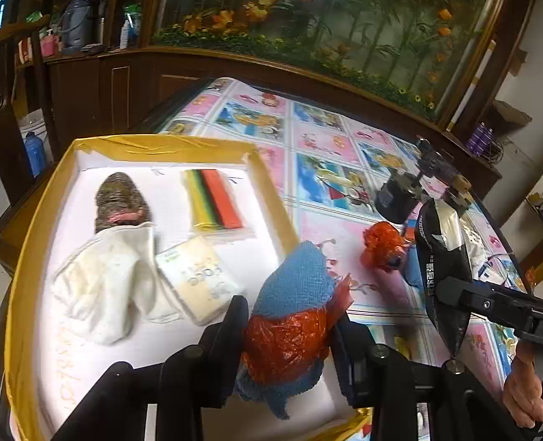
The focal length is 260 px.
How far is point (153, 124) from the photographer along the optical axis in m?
0.380

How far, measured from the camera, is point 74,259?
0.434 ft

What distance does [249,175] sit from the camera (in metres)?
0.326

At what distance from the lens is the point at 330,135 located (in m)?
0.534

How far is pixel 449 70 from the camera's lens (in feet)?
3.594

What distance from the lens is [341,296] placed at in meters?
0.105

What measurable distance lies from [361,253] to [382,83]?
1376 millimetres

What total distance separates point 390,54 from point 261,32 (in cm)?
72.5

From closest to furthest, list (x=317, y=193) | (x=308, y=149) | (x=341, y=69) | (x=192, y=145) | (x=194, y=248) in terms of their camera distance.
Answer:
(x=194, y=248), (x=192, y=145), (x=317, y=193), (x=308, y=149), (x=341, y=69)

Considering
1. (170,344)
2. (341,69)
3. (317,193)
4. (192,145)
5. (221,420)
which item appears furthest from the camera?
(341,69)

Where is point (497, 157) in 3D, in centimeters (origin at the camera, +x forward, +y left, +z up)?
(126.2, -160.2, 48.8)

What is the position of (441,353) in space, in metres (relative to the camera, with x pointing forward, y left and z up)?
(0.209, -0.187, -0.146)

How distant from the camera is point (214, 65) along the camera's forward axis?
114.0 cm

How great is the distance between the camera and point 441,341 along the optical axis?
0.222 meters

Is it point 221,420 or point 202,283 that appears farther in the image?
point 202,283

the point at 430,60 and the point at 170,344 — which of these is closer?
the point at 170,344

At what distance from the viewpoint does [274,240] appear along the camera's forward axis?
0.259 m

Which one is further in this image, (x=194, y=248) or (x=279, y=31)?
(x=279, y=31)

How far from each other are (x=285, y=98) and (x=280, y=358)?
689mm

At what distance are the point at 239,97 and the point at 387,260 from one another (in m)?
0.476

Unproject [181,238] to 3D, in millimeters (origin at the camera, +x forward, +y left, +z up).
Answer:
(233, 86, -17)

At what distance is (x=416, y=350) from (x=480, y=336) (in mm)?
139

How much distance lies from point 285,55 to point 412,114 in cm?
80.3
